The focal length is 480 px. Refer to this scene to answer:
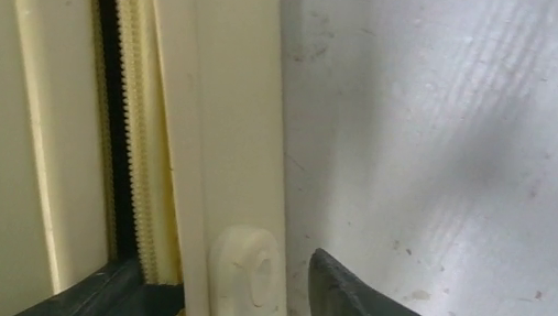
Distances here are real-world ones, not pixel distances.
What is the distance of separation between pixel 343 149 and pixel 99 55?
12.7 centimetres

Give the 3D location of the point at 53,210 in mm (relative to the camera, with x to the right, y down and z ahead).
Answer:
(-53, 12, 107)

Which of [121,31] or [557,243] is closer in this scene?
[121,31]

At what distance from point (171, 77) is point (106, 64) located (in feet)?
0.056

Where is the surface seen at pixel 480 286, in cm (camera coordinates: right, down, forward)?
(8.2, 5.3, 19.6)

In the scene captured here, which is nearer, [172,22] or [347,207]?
[172,22]

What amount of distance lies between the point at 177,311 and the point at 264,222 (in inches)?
2.03

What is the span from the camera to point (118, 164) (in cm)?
12.8

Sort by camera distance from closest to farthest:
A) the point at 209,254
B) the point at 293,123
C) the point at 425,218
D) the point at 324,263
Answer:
the point at 324,263, the point at 209,254, the point at 425,218, the point at 293,123

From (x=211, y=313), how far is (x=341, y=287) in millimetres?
61

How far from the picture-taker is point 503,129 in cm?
18.5

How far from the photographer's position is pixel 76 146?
114mm

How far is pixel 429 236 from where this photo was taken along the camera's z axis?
20.5 cm

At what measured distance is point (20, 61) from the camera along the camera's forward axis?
4.03 inches

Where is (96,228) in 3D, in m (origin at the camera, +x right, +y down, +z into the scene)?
(-0.048, 0.018, 0.120)

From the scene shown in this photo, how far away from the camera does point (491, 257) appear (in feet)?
0.632

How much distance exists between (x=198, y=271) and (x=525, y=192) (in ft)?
0.410

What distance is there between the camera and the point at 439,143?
0.198 m

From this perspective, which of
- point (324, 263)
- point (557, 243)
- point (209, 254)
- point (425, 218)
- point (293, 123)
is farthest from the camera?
point (293, 123)

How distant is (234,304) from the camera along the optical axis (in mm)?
148

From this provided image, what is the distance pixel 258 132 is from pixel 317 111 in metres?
0.059

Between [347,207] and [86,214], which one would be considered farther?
[347,207]

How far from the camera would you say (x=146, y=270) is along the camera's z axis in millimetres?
129
